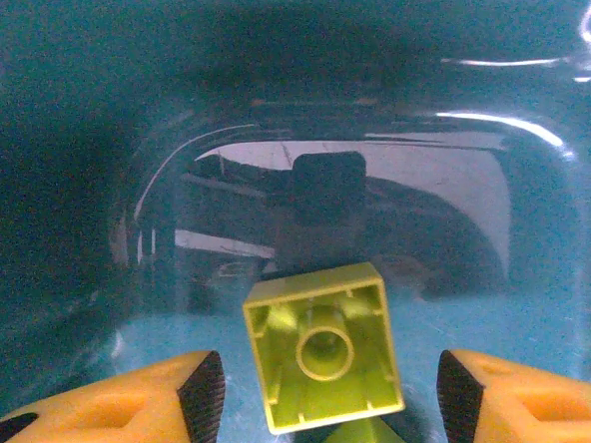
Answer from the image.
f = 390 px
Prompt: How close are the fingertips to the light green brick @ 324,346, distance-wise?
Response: 0.5 centimetres.

